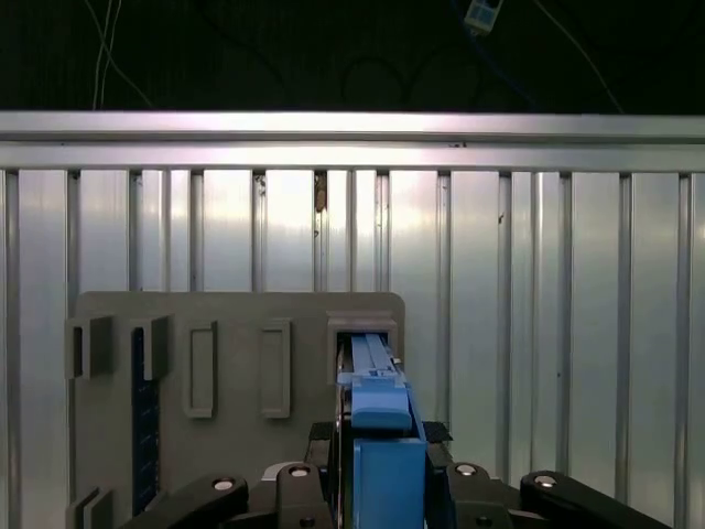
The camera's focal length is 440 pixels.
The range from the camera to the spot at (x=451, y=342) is 0.28 meters.
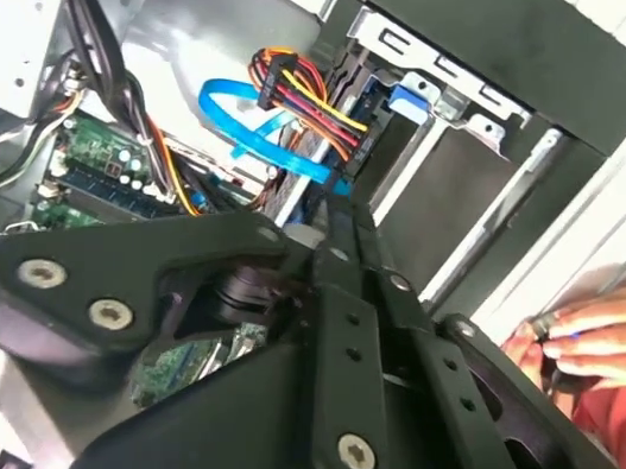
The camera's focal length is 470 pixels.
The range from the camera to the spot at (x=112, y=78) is 0.23 meters.
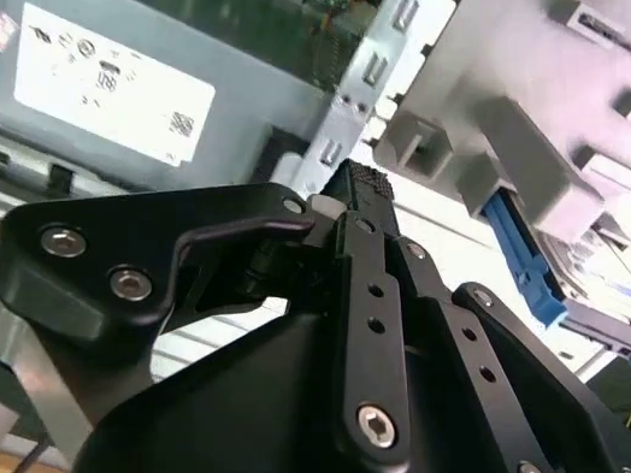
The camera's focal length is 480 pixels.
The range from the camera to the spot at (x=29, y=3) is 0.18 meters.
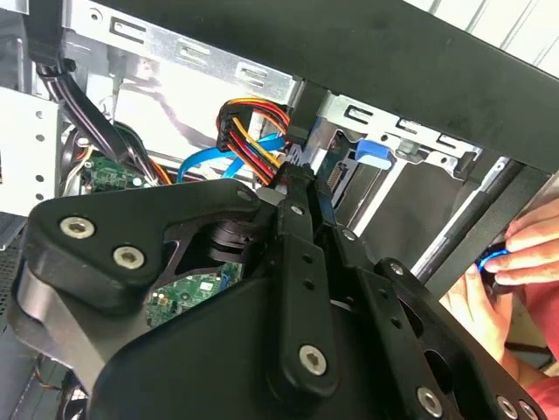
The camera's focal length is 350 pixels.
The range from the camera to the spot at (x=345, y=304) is 0.09 meters.
